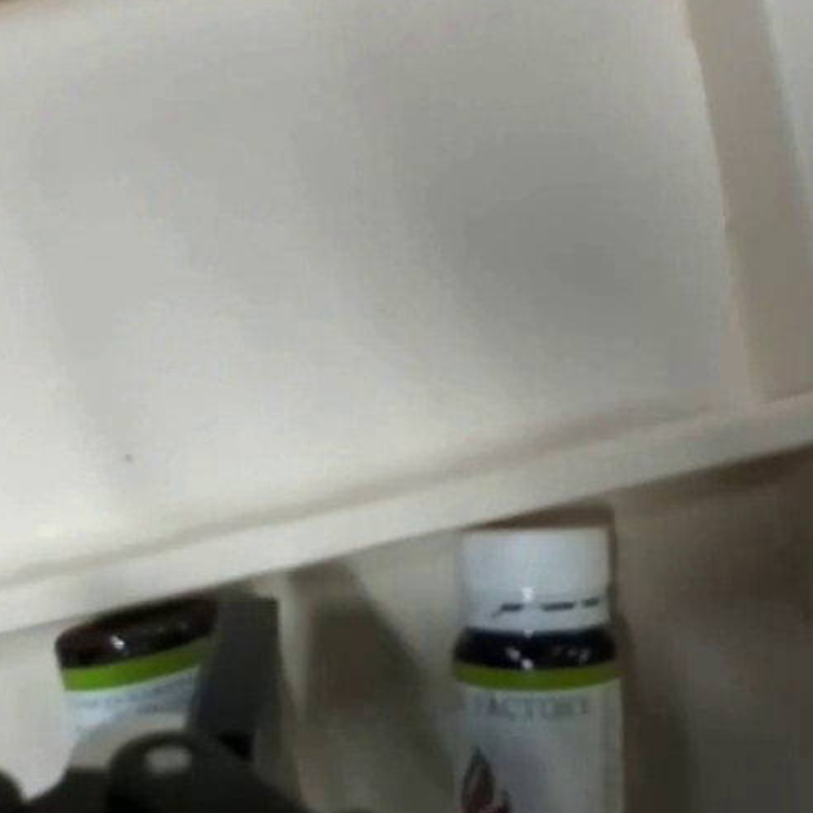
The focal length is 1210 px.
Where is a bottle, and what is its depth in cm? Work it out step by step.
Position in the image: (542, 774)
Opposite edges: (459, 723), (622, 720)
Apparent span = sqrt((622 - 459)^2 + (723 - 720)^2) = 163 px
True span: about 2.4 cm
Distance = focal length * true span / apparent span = 1210 * 2.4 / 163 = 17.8 cm
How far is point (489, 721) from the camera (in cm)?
17.6
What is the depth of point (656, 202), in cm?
18.2
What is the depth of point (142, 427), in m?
0.182
